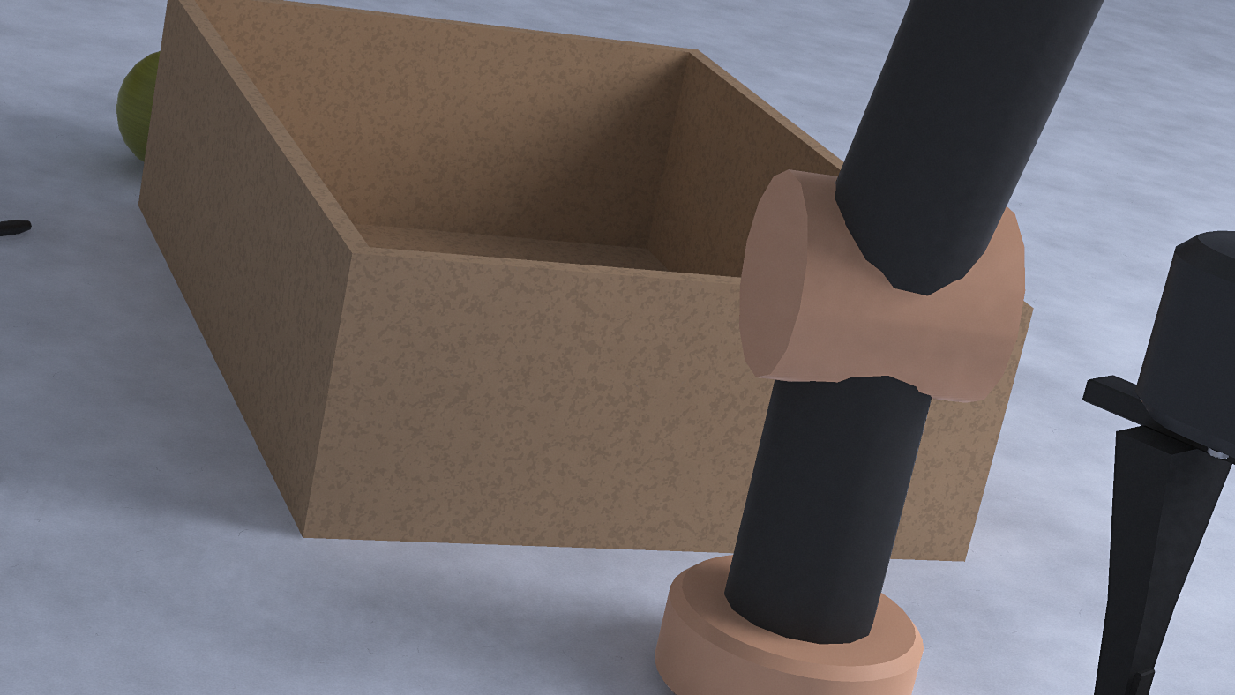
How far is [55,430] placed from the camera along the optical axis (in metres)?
1.04

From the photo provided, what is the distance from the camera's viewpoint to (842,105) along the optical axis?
189.4 cm

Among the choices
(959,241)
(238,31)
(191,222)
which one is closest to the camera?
(959,241)

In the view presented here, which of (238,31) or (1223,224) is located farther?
(1223,224)

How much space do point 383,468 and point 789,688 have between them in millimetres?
196

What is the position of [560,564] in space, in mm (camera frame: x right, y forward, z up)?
(-23, 1013, -88)

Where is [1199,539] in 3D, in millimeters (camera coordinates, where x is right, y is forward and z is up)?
(146, 627, -48)

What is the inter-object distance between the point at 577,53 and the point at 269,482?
0.42 metres

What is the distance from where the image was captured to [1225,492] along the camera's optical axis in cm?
125.4

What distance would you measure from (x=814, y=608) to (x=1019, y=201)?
869mm

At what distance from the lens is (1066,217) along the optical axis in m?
1.71

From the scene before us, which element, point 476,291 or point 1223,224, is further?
point 1223,224

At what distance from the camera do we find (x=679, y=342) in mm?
1012

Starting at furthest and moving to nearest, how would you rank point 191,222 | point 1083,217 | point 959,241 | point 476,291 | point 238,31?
1. point 1083,217
2. point 238,31
3. point 191,222
4. point 476,291
5. point 959,241

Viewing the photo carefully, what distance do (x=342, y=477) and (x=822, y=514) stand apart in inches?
8.00

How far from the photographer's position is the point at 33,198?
131.0 centimetres

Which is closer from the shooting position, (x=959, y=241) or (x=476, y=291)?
(x=959, y=241)

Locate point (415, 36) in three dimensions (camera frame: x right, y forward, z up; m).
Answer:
(-0.108, 1.341, 0.166)

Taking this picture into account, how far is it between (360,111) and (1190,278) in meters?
0.82

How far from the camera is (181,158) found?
1.24 metres

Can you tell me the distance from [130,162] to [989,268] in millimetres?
674

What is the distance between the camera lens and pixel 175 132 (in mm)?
1258

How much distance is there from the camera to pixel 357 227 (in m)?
1.37
